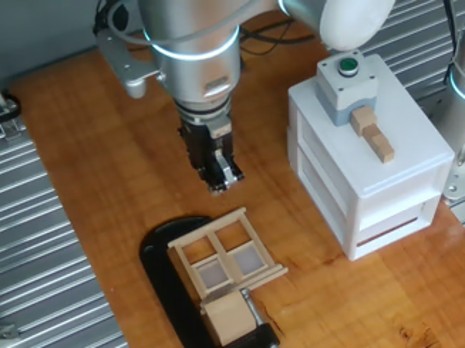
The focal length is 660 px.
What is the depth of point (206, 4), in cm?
62.9
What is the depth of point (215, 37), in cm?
67.0
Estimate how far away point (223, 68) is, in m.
0.717
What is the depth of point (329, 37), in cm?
65.0
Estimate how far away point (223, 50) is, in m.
0.697
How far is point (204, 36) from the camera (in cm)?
66.0
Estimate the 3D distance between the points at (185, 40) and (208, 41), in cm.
2.3
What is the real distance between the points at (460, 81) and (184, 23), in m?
0.572
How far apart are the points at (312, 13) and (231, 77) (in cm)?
14.0
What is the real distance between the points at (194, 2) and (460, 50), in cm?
55.8
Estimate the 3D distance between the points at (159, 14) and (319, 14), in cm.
15.4
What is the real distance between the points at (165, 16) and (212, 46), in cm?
5.9
